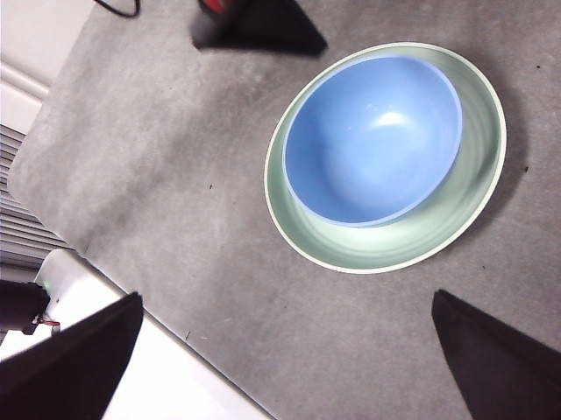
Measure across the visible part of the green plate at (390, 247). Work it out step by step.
Physical span ~ 19.6 cm
Opposite edges: (294, 248), (475, 67)
Span in pixels = sqrt((475 - 294)**2 + (248 - 67)**2) = 256 px
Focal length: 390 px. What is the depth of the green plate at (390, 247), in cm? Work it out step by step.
Distance = focal length * physical span / span in pixels = 390 * 19.6 / 256 = 29.9 cm
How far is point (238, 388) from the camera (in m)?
0.352
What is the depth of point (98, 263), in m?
0.501
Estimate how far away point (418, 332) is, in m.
0.287
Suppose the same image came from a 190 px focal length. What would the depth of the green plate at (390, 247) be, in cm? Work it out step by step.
Distance = focal length * physical span / span in pixels = 190 * 19.6 / 256 = 14.5 cm
